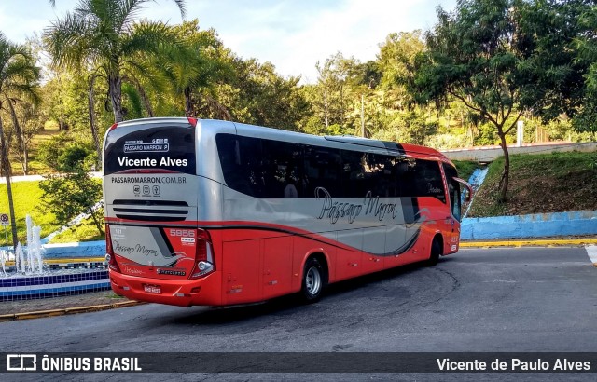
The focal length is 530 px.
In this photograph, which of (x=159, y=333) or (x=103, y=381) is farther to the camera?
(x=159, y=333)

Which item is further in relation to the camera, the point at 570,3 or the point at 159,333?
the point at 570,3

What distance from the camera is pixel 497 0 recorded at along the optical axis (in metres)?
22.1

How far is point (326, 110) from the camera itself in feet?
191

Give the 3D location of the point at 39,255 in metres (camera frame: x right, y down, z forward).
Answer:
(-7.56, 1.89, 15.34)

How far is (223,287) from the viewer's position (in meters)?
8.30

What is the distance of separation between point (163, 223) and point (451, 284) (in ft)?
22.5

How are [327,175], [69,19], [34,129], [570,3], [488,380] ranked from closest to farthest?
1. [488,380]
2. [327,175]
3. [69,19]
4. [570,3]
5. [34,129]

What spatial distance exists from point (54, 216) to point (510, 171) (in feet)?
94.6

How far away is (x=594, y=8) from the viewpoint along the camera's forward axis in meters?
16.5

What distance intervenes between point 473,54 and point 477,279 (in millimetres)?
14133

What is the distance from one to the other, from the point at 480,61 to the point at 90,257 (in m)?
20.6

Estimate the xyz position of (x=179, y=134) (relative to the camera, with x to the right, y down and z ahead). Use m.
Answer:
(-1.91, -0.91, 8.43)

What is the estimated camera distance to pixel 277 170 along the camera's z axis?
950 centimetres

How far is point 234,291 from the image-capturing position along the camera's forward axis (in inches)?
334

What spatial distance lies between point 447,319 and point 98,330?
18.9 ft

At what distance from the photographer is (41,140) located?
226 ft

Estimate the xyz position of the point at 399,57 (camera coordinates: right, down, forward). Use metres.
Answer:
(4.80, -6.35, 24.89)

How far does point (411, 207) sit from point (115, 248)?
7.95 m

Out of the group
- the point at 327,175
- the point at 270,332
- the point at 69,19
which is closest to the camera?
the point at 270,332

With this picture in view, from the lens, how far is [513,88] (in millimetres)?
23062

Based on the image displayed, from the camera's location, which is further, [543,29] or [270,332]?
[543,29]

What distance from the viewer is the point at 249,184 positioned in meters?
8.84
